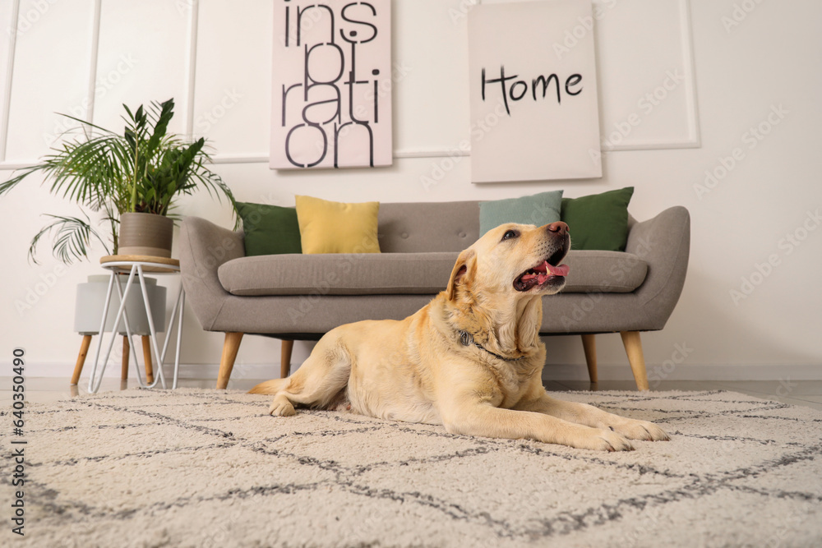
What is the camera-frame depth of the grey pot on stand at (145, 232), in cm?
267.6
